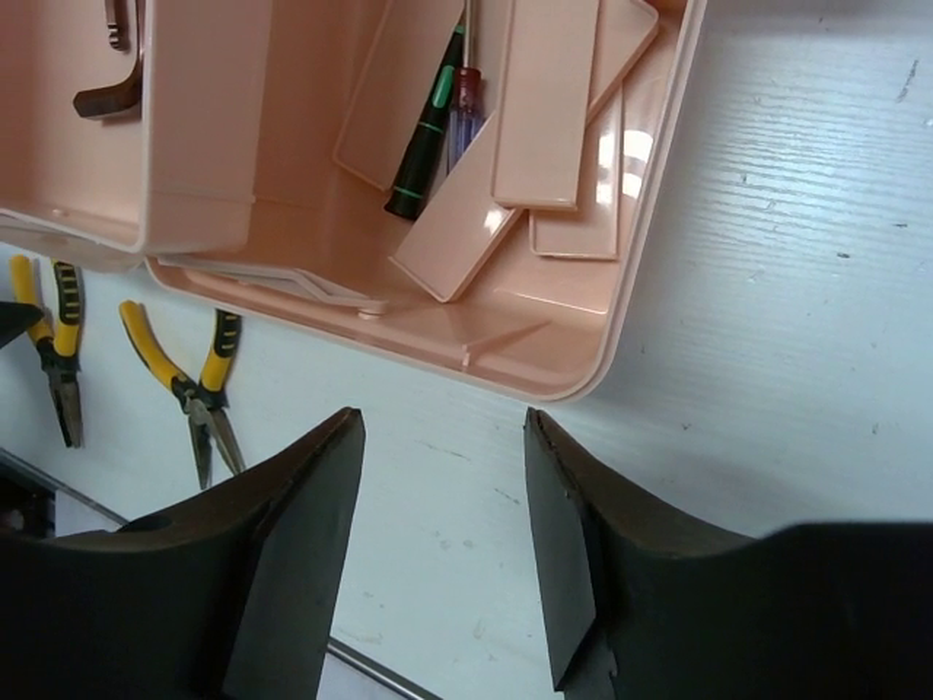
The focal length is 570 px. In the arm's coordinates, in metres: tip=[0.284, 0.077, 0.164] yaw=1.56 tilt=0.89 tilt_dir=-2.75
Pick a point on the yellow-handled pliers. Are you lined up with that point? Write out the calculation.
Yellow-handled pliers: pixel (201, 400)
Where the gripper would land if it went straight down: (505, 398)
Error right in the image ~ -0.267 m
Error up in the image ~ -0.037 m
Image right, in the arm's axes = (cos(yaw), sin(yaw)) = (cos(1.56), sin(1.56)) = (0.011, 1.000)
Image up, in the arm's axes = (-sin(yaw), cos(yaw)) = (-1.000, 0.011)
Move = error right * image right + error up * image up = -0.267 * (0.011, 1.000) + (-0.037) * (-1.000, 0.011) = (0.034, -0.267) m
Target = tip + move = (0.284, 0.077) + (0.034, -0.267) = (0.318, -0.190) m
Distance to move = sqrt(0.034**2 + (-0.267)**2) = 0.269 m
Lined up (within 0.02 m)? 0.269 >= 0.02, so no
